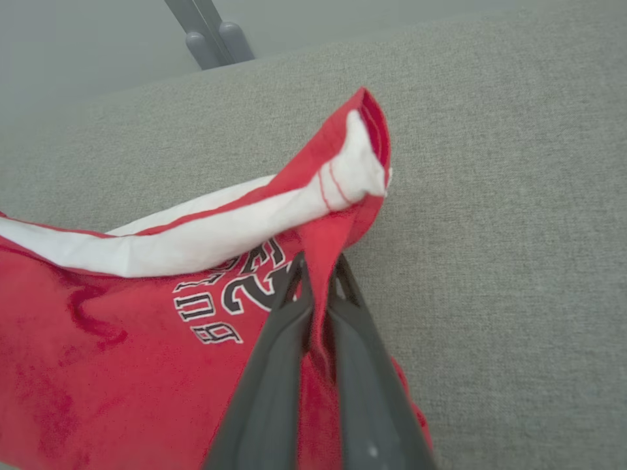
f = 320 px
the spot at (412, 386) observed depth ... 5.7 in
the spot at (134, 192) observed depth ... 9.5 in
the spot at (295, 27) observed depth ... 21.9 in
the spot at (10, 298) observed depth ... 6.9 in
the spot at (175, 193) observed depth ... 9.0 in
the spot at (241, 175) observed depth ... 8.6 in
